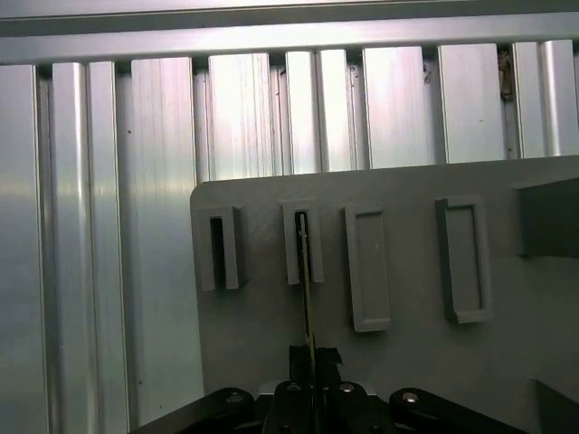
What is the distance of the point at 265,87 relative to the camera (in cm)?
18.3

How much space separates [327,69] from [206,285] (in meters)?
0.123

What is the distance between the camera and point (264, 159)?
18.2 cm

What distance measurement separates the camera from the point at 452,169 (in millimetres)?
173

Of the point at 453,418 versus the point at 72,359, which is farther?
the point at 72,359

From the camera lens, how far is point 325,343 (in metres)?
0.169

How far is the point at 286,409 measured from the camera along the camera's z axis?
100mm

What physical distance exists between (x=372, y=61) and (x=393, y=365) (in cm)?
15.2

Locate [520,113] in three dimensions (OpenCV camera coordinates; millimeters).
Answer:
(121, -57, 185)

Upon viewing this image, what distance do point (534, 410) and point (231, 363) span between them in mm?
148

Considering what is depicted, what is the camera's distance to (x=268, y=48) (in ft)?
0.603

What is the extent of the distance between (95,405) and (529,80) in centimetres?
27.7

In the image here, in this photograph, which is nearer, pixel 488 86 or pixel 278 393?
pixel 278 393

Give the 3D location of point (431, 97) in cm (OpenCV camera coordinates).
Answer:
(7.5, -6.5, 18.6)

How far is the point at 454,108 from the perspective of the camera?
0.184 metres

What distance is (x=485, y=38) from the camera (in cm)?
18.5
